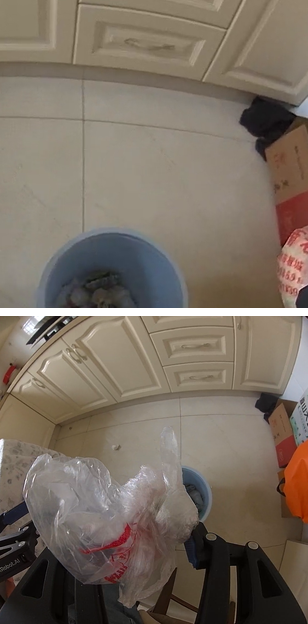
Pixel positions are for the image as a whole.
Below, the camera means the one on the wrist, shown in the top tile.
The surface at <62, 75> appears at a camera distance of 1.023m.
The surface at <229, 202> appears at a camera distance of 0.974m.
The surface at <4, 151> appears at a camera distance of 0.844m.
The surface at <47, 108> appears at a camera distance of 0.956m.
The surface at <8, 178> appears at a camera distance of 0.806m.
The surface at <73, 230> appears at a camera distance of 0.787m.
